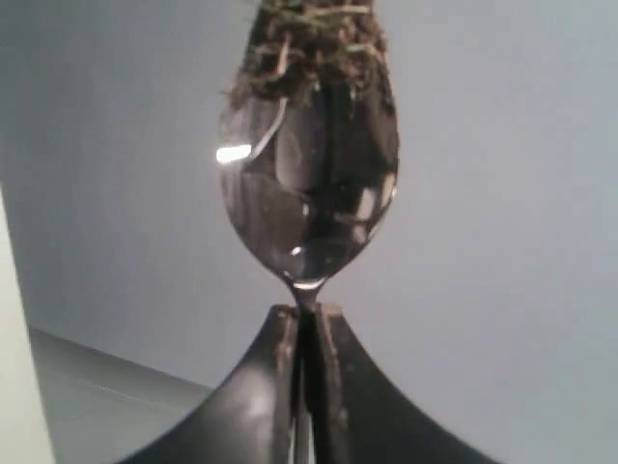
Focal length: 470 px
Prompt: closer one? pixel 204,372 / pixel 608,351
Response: pixel 608,351

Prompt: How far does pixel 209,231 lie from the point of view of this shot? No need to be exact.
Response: 743 millimetres

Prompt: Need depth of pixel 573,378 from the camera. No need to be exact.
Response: 700 millimetres

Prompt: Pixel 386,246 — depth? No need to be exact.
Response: 684 millimetres

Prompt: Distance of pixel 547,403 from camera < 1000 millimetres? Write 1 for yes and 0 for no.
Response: 1

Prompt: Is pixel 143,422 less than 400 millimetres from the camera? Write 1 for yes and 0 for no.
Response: 0

